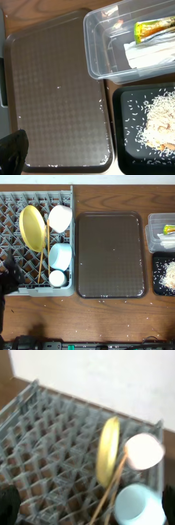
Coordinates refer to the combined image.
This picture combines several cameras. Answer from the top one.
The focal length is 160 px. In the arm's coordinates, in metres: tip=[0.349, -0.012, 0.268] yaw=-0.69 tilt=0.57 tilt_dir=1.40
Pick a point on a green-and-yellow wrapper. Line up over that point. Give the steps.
Green-and-yellow wrapper: at (168, 25)
Spot straight below the gripper: (141, 109)
Offset right in the image ≈ 0.058 m
Offset up in the image ≈ 0.173 m
Image right, in the arm's axes = (cos(yaw), sin(yaw)) = (cos(-0.69), sin(-0.69)) = (0.771, -0.637)
Image up, in the arm's axes = (-sin(yaw), cos(yaw)) = (0.637, 0.771)
Move = offset right · image right + offset up · image up = 0.058 · (0.771, -0.637) + 0.173 · (0.637, 0.771) = (0.155, 0.096) m
Goal = tip + move = (0.349, -0.012) + (0.155, 0.096) = (0.504, 0.084) m
Distance to move = √(0.155² + 0.096²) = 0.182 m
Lined up before the move (within 0.02 m)? 0.182 ≥ 0.02, so no
